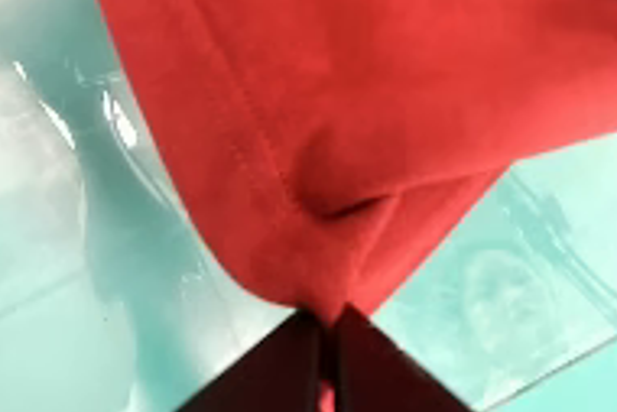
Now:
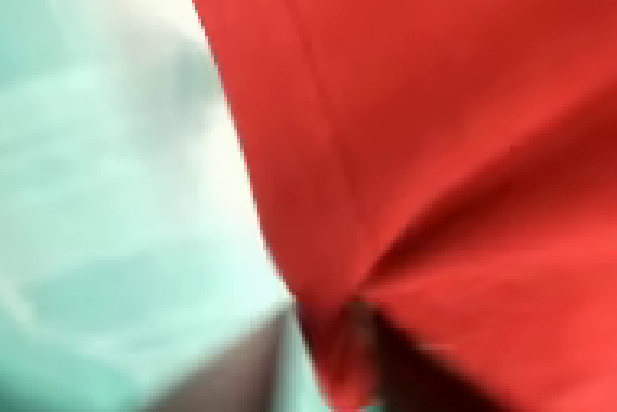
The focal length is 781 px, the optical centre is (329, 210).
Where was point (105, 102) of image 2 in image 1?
out of view
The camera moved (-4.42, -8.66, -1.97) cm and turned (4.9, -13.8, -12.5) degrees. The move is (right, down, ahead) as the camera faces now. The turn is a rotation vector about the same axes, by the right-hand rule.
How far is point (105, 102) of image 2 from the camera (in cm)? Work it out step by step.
Match in image 1: out of view, so can't triangulate
Estimated depth ~ 20.1 cm
